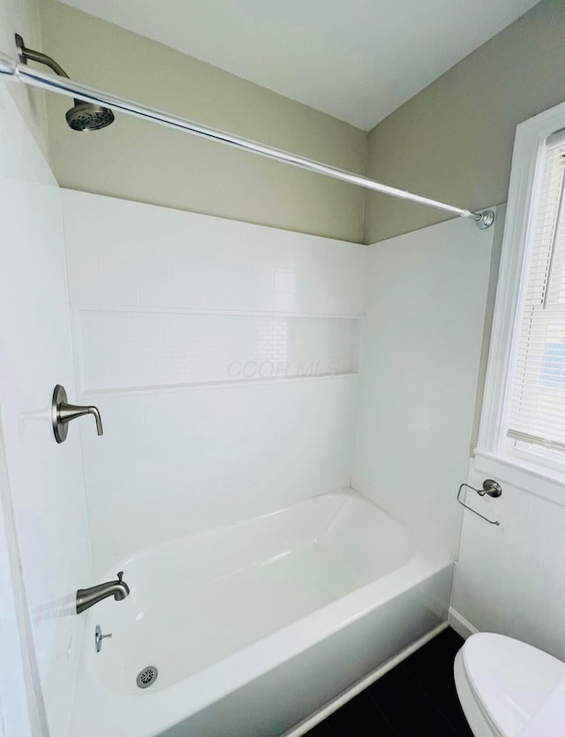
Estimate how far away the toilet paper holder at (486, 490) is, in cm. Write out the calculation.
Edges: (491, 479), (491, 525)
Actual size: about 19.6 cm
Size in pixels = 525 - 479 = 46 px
Focal length: about 300 px
Distance = focal length * actual size / size in pixels = 300 * 19.6 / 46 = 127.8 cm
